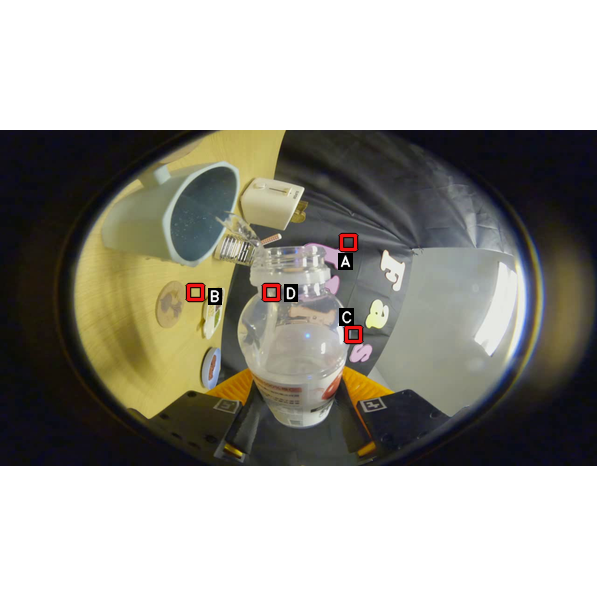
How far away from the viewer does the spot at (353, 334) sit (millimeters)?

1091 mm.

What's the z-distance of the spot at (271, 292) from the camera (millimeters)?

76 mm.

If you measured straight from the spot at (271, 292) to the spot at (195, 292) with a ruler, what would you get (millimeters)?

279 mm.

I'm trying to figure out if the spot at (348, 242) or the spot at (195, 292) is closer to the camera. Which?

The spot at (195, 292).

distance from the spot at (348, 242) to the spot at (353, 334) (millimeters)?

764 mm.

